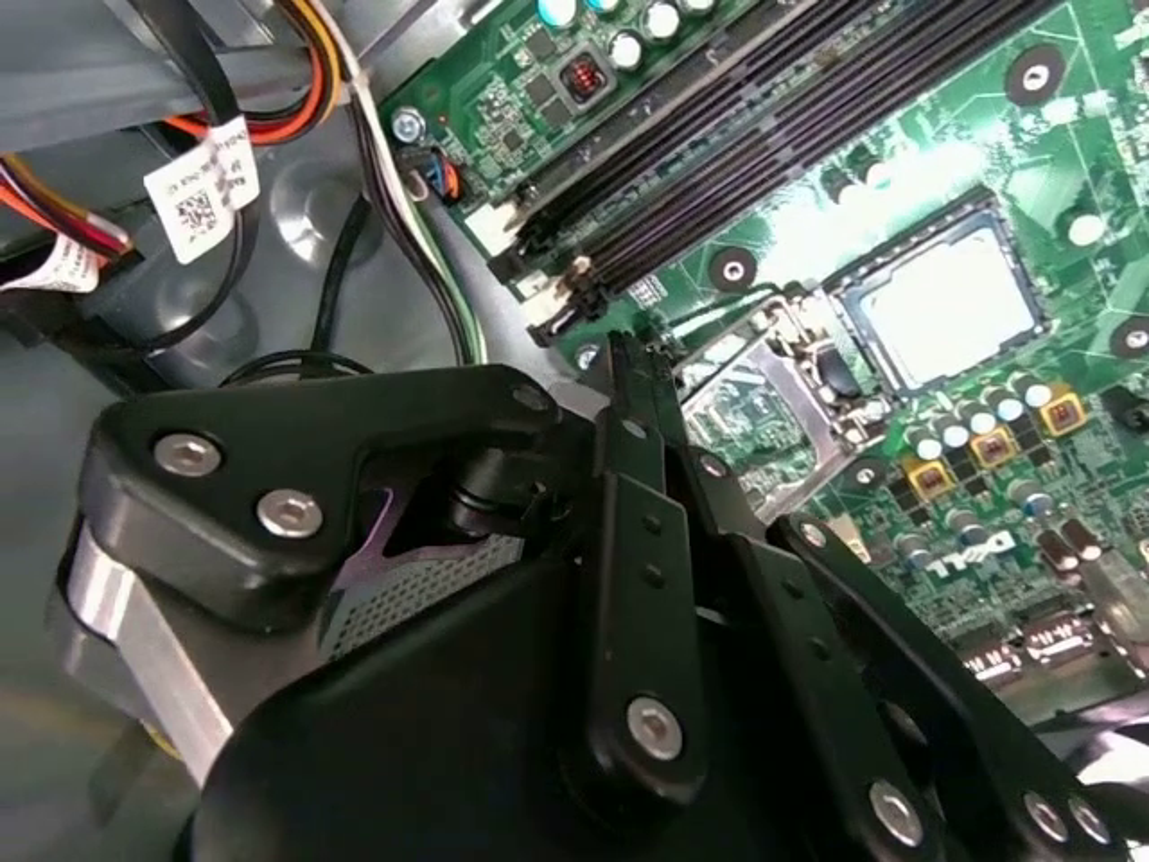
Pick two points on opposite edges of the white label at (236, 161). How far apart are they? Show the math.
True size ≈ 1.2 cm
Opposite edges: (224, 125), (250, 201)
Size in the image = sqrt((250 - 224)^2 + (201 - 125)^2) = 80 px
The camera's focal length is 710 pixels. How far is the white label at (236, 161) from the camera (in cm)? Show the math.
Depth = focal length * true size / size in the image = 710 * 1.2 / 80 = 10.7 cm
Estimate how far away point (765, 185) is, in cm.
16.3
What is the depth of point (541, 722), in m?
0.068
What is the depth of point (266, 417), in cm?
8.5
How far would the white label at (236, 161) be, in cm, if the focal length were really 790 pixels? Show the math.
Depth = focal length * true size / size in the image = 790 * 1.2 / 80 = 11.8 cm
